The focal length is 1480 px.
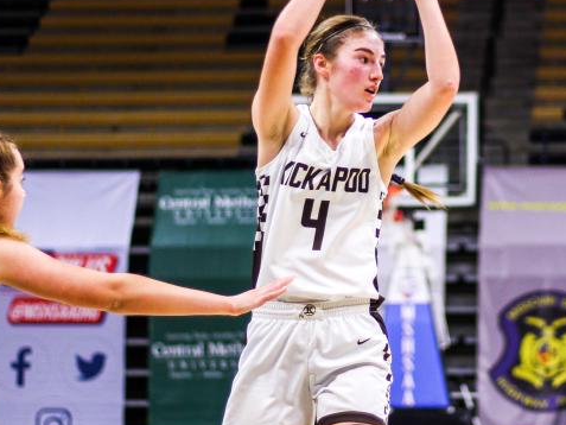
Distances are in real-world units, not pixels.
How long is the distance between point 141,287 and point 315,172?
3.81 ft

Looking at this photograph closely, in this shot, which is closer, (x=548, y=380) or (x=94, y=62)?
(x=548, y=380)

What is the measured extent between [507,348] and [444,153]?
2.36 m

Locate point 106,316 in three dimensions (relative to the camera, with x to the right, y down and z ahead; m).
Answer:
(-2.02, 1.19, 16.87)

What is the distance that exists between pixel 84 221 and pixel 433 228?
4047 mm

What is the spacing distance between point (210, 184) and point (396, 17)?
3788 mm

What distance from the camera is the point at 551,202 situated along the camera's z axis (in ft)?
55.8

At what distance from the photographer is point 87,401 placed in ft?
54.6

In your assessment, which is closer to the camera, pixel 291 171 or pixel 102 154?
pixel 291 171

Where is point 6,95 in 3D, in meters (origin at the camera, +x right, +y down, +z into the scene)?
(-3.75, -1.58, 20.08)

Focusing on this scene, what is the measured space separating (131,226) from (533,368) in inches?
191

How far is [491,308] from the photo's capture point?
1662 centimetres

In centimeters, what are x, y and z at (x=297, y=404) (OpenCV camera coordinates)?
(4, 59, 455)

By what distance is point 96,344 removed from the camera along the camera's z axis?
16.7 metres

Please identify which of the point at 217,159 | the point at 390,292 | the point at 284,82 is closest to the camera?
the point at 284,82

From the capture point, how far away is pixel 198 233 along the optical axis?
1727 cm

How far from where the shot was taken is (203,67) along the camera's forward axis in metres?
20.5

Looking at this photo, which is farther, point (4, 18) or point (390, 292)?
point (4, 18)

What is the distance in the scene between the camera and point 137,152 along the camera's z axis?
62.2ft

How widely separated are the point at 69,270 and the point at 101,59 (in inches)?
685

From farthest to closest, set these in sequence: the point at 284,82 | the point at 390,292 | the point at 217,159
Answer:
the point at 217,159 → the point at 390,292 → the point at 284,82

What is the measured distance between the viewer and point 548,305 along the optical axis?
1651 centimetres

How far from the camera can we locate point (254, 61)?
20.3m
